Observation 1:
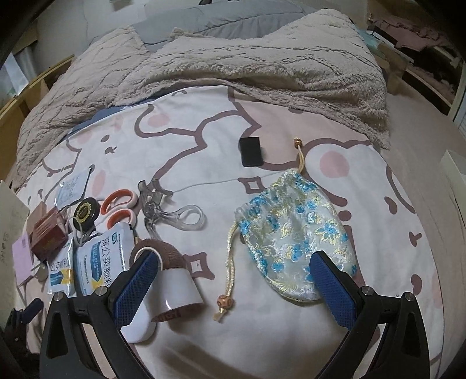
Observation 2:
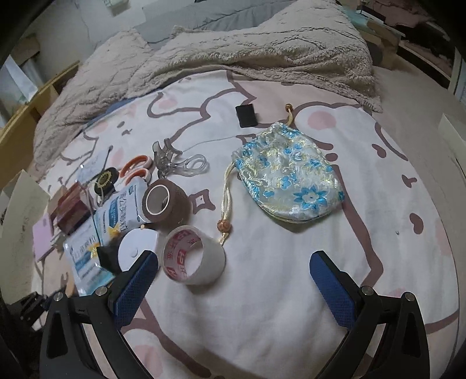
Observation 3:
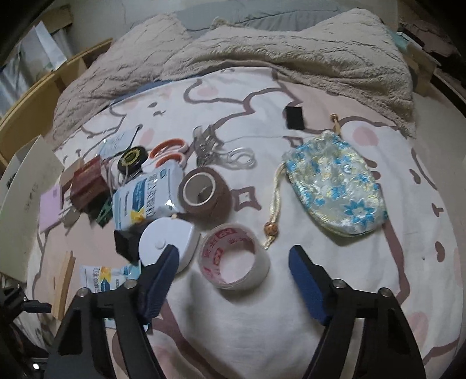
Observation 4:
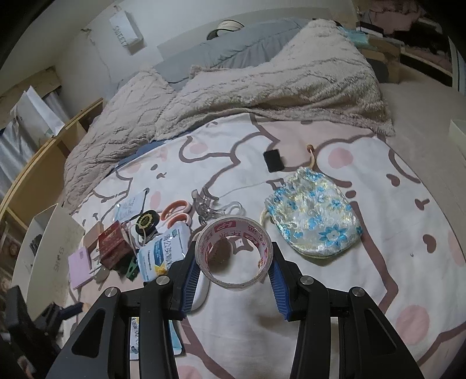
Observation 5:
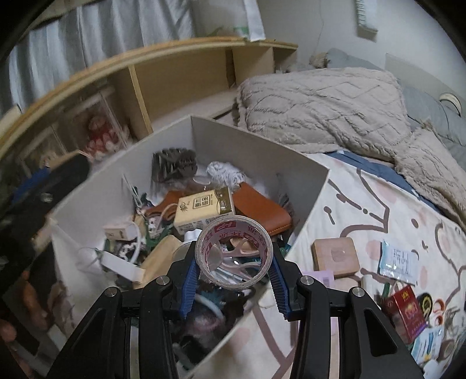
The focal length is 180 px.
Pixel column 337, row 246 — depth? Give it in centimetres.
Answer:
Approximately 24.4 centimeters.
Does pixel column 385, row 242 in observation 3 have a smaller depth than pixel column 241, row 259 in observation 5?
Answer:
Yes.
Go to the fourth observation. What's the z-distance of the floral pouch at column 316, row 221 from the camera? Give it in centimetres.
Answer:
Approximately 17.6 centimeters.
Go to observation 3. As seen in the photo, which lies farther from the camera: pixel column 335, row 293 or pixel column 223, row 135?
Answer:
Pixel column 223, row 135.
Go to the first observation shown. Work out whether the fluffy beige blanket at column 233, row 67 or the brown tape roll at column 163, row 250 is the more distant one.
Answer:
The fluffy beige blanket.
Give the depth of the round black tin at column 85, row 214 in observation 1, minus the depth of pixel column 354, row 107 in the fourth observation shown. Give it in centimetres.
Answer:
-9.2 centimeters.
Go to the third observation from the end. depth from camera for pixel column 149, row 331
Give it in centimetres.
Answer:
Approximately 11.1 centimeters.
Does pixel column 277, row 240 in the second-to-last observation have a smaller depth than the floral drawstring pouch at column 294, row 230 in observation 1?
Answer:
No.
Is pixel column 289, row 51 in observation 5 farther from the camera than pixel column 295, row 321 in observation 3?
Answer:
Yes.
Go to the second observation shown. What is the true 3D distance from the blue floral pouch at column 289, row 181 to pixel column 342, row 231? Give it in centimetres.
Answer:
Approximately 6.6 centimeters.
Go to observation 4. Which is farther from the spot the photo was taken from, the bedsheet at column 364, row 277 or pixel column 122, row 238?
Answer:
Pixel column 122, row 238.
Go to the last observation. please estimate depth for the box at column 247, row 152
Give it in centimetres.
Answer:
Approximately 27.8 centimeters.
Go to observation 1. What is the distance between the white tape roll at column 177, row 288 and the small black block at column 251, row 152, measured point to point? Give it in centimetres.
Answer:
Approximately 15.8 centimeters.
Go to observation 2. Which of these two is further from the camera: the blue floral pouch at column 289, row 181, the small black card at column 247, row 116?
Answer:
The small black card.
